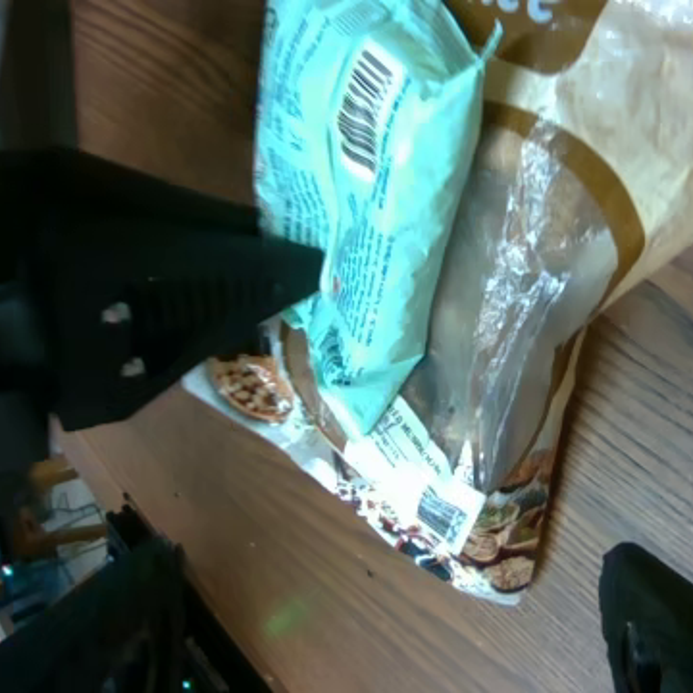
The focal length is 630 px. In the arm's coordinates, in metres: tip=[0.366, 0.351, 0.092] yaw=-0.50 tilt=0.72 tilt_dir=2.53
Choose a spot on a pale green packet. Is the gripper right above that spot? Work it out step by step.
Pale green packet: at (368, 112)
Spot straight below the gripper: (653, 381)
Gap right in the image ≈ -0.053 m
Gap up in the image ≈ 0.066 m
Image right, in the arm's axes = (cos(yaw), sin(yaw)) = (cos(-0.50), sin(-0.50)) = (0.878, -0.479)
Image up, in the arm's axes = (-sin(yaw), cos(yaw)) = (0.479, 0.878)
Move = gap right × image right + gap up × image up = -0.053 × (0.878, -0.479) + 0.066 × (0.479, 0.878) = (-0.015, 0.083) m
Goal = tip + move = (0.366, 0.351) + (-0.015, 0.083) = (0.351, 0.434) m
Length of the move = √((-0.015)² + 0.083²) = 0.084 m
Lined up (within 0.02 m)? 0.084 ≥ 0.02, so no
